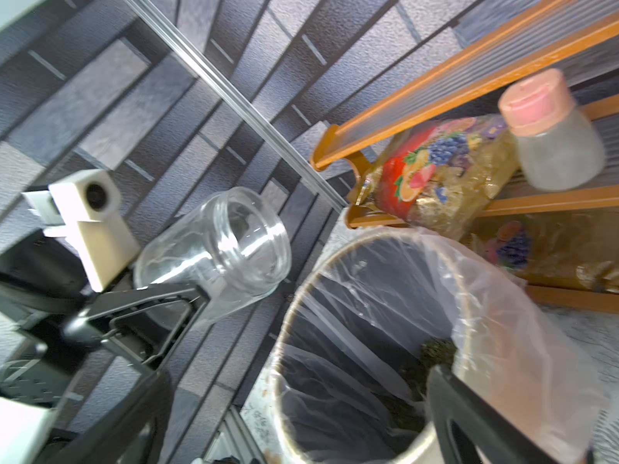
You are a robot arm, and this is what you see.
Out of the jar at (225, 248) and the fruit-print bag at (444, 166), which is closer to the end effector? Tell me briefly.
The jar.
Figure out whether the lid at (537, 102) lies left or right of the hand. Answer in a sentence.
I'd say right.
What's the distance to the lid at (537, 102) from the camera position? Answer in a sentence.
I'd estimate 240 millimetres.
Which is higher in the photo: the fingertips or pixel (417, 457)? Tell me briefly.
The fingertips are higher in the photo.
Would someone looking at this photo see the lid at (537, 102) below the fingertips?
No.
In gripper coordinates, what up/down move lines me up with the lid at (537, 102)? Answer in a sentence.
It's 83 millimetres up in the gripper's frame.
